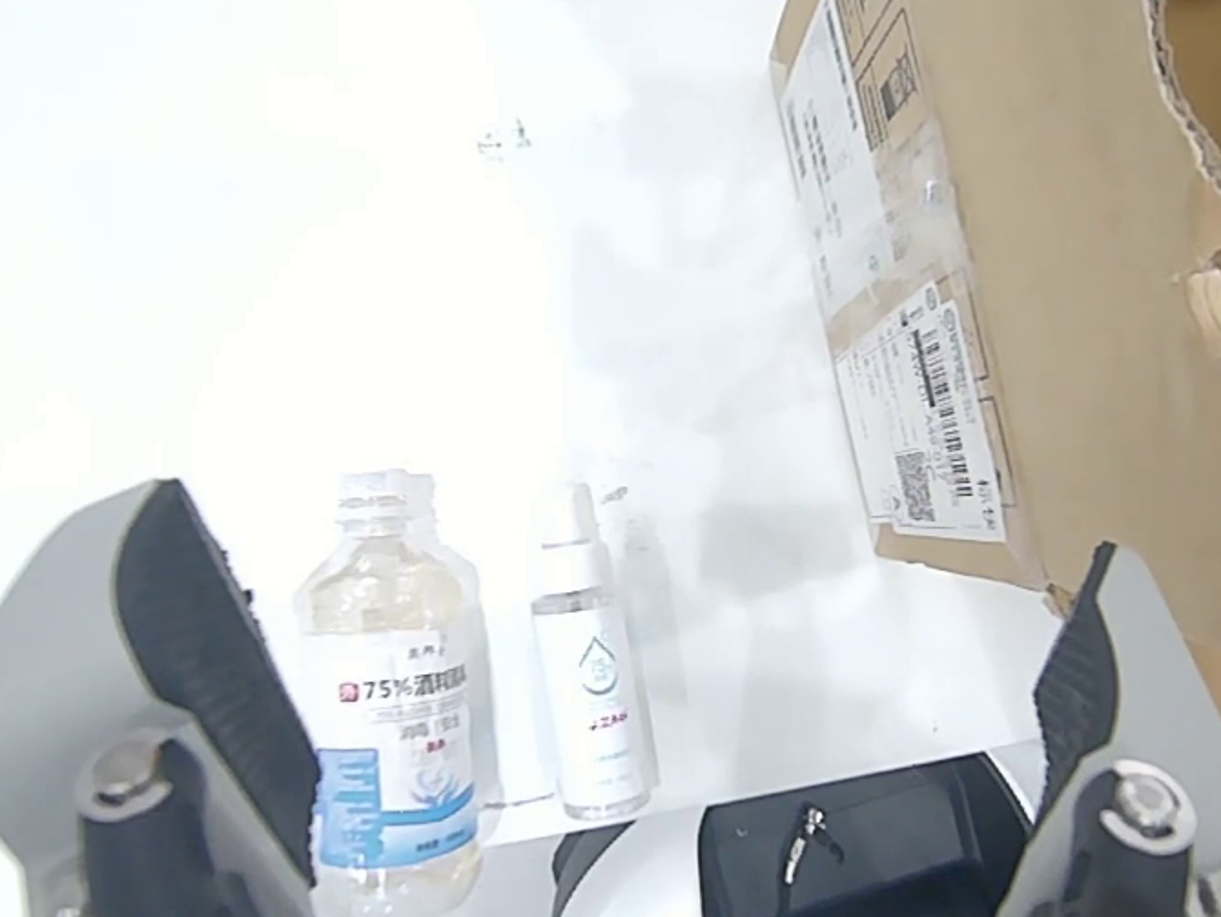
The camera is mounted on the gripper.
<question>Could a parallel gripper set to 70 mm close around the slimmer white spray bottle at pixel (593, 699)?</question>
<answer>Yes.</answer>
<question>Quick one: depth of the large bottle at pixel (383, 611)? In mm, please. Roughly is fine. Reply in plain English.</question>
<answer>In this image, the depth of the large bottle at pixel (383, 611) is roughly 342 mm.</answer>
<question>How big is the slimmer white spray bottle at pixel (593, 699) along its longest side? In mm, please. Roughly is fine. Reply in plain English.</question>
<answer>The longest measurement of the slimmer white spray bottle at pixel (593, 699) is around 146 mm.</answer>
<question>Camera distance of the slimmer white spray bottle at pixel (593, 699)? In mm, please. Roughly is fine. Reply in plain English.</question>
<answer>The slimmer white spray bottle at pixel (593, 699) appears at a camera distance of 360 mm.</answer>
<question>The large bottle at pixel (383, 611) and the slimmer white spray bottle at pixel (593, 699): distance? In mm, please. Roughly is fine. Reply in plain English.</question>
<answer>The distance separating the large bottle at pixel (383, 611) and the slimmer white spray bottle at pixel (593, 699) is roughly 92 mm.</answer>
